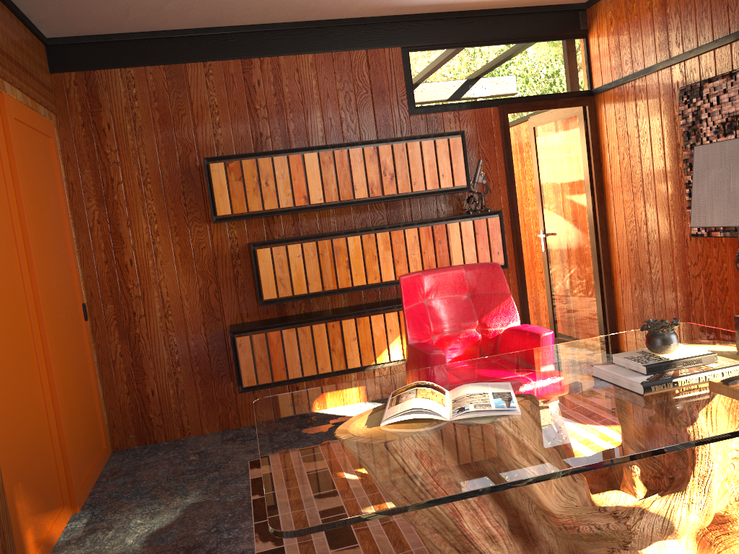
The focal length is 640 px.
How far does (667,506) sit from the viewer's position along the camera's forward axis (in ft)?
6.68

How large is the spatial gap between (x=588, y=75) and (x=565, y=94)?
0.24 meters

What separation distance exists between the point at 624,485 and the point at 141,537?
2036mm

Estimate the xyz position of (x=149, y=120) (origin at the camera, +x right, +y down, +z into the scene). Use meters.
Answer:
(-1.38, -0.98, 4.01)

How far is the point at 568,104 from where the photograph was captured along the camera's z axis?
458 centimetres

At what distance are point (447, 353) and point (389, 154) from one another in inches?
53.4

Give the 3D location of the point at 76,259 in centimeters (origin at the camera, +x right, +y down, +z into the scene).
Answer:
(-179, -11, 391)

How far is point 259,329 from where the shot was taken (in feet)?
12.9

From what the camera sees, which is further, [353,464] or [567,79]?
[567,79]

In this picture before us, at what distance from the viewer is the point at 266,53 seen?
13.5 ft

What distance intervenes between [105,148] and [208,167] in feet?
2.30

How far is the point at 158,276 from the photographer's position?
408 centimetres

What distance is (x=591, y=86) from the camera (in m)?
4.63

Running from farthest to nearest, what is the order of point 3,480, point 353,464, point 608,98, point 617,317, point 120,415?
1. point 617,317
2. point 608,98
3. point 120,415
4. point 3,480
5. point 353,464

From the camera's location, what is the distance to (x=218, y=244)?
13.6 ft

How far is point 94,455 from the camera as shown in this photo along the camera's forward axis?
3681 millimetres

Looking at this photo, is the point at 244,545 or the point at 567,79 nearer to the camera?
the point at 244,545

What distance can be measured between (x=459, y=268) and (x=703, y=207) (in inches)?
55.6

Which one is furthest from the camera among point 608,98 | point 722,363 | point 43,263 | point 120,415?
point 608,98

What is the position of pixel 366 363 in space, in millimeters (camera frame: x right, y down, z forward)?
(-21, 549, 4072)

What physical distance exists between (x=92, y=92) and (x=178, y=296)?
1.35 metres

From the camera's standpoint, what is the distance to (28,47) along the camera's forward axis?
137 inches

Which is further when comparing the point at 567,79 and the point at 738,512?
the point at 567,79
